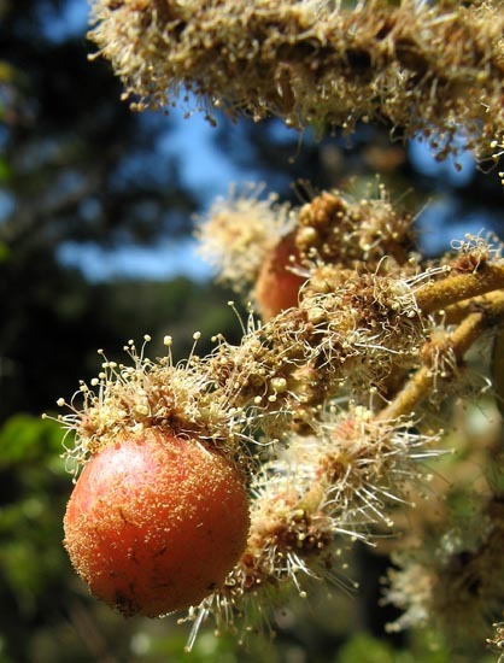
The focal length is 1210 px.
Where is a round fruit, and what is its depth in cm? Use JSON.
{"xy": [156, 522], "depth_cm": 7.7}
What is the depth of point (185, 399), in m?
0.085
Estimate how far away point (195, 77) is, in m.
0.078
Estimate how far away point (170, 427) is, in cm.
8.4
